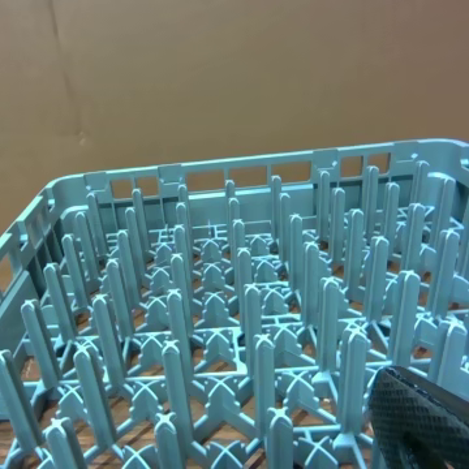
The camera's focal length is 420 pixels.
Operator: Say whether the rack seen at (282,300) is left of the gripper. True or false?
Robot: false
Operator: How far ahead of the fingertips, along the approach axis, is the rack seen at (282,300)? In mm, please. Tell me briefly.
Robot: Approx. 263 mm.
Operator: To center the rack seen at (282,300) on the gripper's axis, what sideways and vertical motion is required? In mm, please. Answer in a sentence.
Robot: It's 100 mm to the right and 151 mm down.
